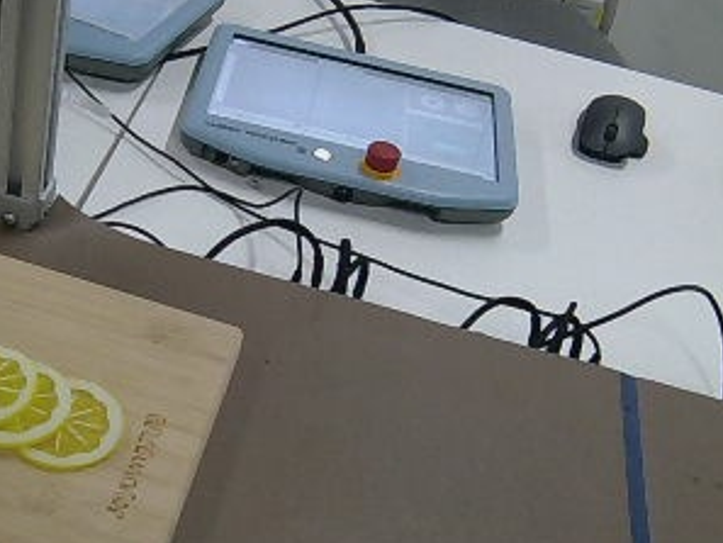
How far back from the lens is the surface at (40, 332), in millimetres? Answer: Approx. 579 mm
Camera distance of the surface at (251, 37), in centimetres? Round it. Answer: Approx. 111 cm
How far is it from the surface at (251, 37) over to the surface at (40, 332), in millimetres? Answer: Approx. 590 mm
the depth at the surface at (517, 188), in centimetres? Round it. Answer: Approx. 100 cm
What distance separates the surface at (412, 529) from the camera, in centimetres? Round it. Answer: Approx. 56 cm
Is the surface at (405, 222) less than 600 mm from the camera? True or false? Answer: False
